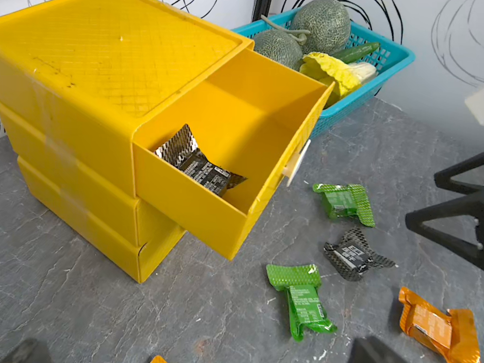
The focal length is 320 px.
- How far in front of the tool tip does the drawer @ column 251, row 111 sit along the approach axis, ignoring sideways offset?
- 0.301 m.
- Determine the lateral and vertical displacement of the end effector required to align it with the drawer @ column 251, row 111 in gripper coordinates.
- 0.062 m to the right, 0.028 m down.
